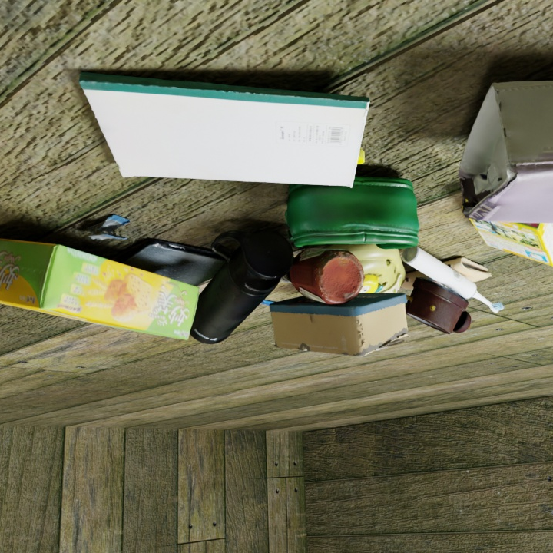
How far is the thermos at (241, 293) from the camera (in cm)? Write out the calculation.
Opposite edges: (246, 230), (217, 343)
Actual span parallel to the image plane ≈ 14.5 cm
Apparent span = √((246 − 217)² + (343 − 230)²) = 117 px
Focal length ≈ 700 px
Depth = focal length × actual span ÷ apparent span = 700 × 14.5 ÷ 117 = 86.8 cm
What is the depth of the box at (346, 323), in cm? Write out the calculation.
Opposite edges: (273, 329), (407, 322)
Actual span parallel to the image plane ≈ 15.6 cm
Apparent span = √((407 − 273)² + (329 − 322)²) = 134 px
Depth = focal length × actual span ÷ apparent span = 700 × 15.6 ÷ 134 = 81.5 cm
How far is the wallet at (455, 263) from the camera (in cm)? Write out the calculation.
Opposite edges: (406, 272), (489, 269)
Actual span parallel to the image plane ≈ 12.2 cm
Apparent span = √((489 − 406)² + (272 − 269)²) = 83 px
Depth = focal length × actual span ÷ apparent span = 700 × 12.2 ÷ 83 = 102.9 cm
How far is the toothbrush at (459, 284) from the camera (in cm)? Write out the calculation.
Opposite edges: (404, 250), (499, 311)
Actual span parallel to the image plane ≈ 15.8 cm
Apparent span = √((499 − 404)² + (311 − 250)²) = 113 px
Depth = focal length × actual span ÷ apparent span = 700 × 15.8 ÷ 113 = 97.9 cm
